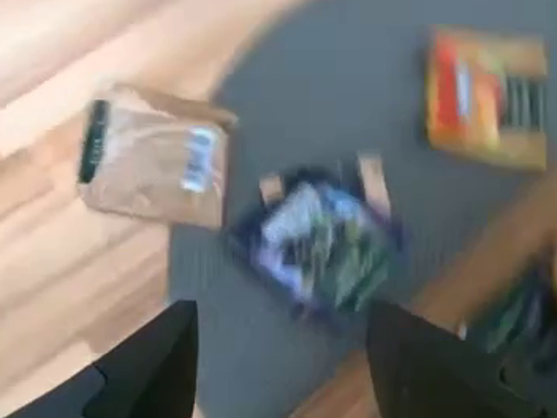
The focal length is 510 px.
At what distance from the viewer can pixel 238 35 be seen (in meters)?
0.280

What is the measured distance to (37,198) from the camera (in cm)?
24.7

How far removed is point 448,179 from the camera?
29.3 cm

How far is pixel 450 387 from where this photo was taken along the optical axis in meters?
0.073

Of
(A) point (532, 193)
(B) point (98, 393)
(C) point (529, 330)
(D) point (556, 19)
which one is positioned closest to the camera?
(B) point (98, 393)

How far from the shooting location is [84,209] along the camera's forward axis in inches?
9.88

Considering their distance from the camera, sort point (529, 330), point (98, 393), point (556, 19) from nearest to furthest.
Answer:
point (98, 393) → point (529, 330) → point (556, 19)

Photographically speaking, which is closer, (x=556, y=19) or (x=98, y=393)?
(x=98, y=393)

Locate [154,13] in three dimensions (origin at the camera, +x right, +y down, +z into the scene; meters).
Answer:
(-0.066, -0.103, 0.272)

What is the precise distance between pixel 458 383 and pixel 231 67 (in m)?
0.233

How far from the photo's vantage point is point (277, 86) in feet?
0.916

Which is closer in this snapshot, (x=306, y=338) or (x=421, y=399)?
(x=421, y=399)

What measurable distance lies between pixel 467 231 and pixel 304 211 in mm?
99

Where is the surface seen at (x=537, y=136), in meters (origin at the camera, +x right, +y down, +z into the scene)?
(0.147, -0.041, 0.306)

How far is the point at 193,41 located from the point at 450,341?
231mm

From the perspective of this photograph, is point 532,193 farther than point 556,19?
No

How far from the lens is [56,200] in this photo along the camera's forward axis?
24.8 centimetres

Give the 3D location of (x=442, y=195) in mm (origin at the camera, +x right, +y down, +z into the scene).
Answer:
(90, -7, 291)

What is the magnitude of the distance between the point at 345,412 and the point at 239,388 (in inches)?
2.27

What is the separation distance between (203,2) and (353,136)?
109 mm

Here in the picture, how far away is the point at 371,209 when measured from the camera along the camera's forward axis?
265 millimetres

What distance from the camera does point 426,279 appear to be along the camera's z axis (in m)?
0.283

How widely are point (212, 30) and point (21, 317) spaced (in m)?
0.177
